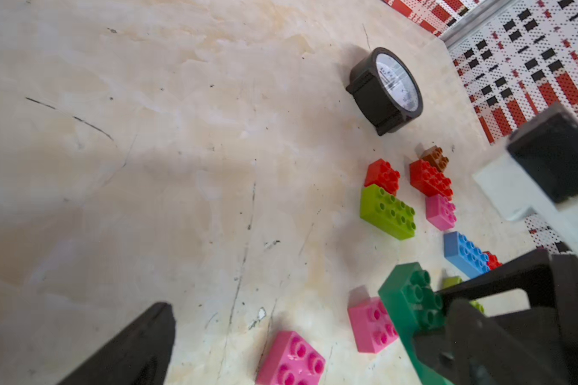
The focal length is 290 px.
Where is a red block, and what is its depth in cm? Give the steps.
Location: (383, 176)
Endpoints: (367, 171), (397, 180)
Size in the image = sqrt((397 - 367)^2 + (180 - 171)^2) = 31 px
Real size ≈ 3.6 cm
Depth = focal length * real size / size in the image = 290 * 3.6 / 31 = 33.7 cm
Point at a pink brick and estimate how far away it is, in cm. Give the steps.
Location: (291, 371)
Endpoints: (265, 359), (318, 384)
Size in the image = sqrt((318 - 265)^2 + (384 - 359)^2) = 59 px
Real size ≈ 3.6 cm
Depth = focal length * real size / size in the image = 290 * 3.6 / 59 = 17.7 cm
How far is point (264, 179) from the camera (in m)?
0.245
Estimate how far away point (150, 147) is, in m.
0.198
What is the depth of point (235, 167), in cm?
23.2
